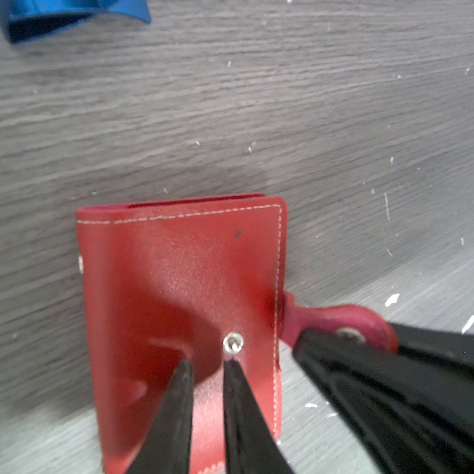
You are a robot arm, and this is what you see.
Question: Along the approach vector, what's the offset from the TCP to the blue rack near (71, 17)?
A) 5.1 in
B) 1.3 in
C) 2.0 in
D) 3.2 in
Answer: B

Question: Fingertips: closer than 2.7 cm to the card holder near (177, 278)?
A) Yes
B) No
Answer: B

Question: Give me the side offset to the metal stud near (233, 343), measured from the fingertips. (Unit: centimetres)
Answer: Right 1.2 cm

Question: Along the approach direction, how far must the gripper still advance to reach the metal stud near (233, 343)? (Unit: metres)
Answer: 0.007 m

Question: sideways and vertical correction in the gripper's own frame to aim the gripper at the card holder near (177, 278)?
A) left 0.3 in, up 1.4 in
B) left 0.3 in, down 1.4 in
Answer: A

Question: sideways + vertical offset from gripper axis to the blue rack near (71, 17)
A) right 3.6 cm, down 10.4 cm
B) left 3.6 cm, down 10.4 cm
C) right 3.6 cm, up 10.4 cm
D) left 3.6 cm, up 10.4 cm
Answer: D

